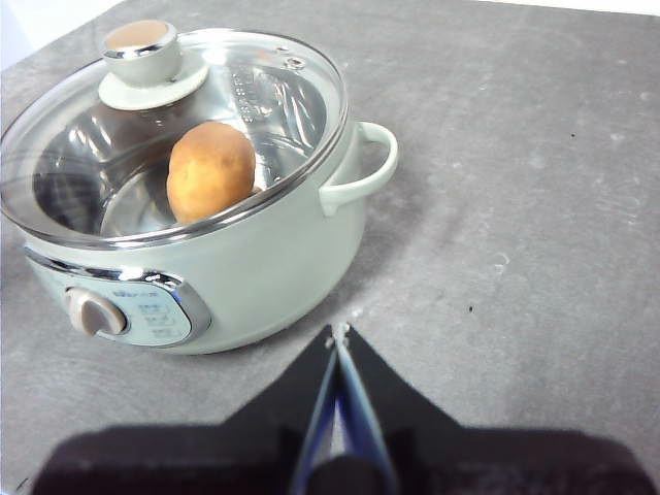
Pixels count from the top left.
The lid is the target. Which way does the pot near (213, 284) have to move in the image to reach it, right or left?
left

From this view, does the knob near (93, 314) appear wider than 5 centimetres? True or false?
false

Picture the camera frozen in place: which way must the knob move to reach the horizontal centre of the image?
right

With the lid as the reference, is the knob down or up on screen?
down

